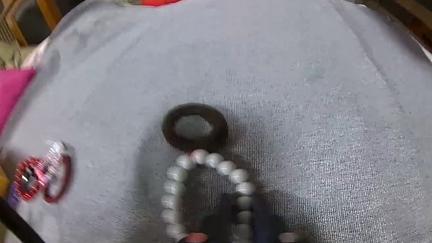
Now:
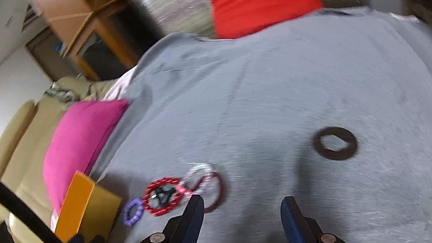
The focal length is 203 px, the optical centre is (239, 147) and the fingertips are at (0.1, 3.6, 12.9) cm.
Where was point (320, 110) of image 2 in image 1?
[194, 82]
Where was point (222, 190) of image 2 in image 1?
[68, 178]
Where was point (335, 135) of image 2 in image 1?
[201, 116]
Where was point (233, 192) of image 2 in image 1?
[76, 182]
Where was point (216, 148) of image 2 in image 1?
[75, 125]
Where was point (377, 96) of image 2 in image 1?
[280, 71]
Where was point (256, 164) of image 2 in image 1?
[101, 148]
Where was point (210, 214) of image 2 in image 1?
[55, 205]
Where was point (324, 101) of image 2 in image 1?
[204, 72]
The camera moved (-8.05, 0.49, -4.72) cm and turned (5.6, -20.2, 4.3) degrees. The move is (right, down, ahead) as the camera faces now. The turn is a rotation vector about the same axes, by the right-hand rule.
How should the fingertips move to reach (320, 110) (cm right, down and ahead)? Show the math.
Match in image 1: (194, 82)
Lens distortion: too large to triangulate
Depth ≈ 23.3 cm
Right of the camera ≈ 9.9 cm
Down from the camera ≈ -4.7 cm
Offset = (right, down, depth) − fingertips = (9.9, -4.7, 23.3) − (0.1, 3.6, 12.9) = (9.8, -8.3, 10.4) cm
If I closed now, would that point be between the fingertips? no
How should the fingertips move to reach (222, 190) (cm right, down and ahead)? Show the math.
Match in image 1: (68, 178)
Lens distortion: too large to triangulate
Depth ≈ 22.5 cm
Right of the camera = (x − centre x) × depth / focal length = (222 − 239) × 22.5 / 203 = -1.9 cm
Down from the camera = (y − centre y) × depth / focal length = (190 − 147) × 22.5 / 203 = 4.8 cm
Offset = (right, down, depth) − fingertips = (-1.9, 4.8, 22.5) − (0.1, 3.6, 12.9) = (-2.0, 1.2, 9.6) cm
If I closed now, would that point be between the fingertips? no
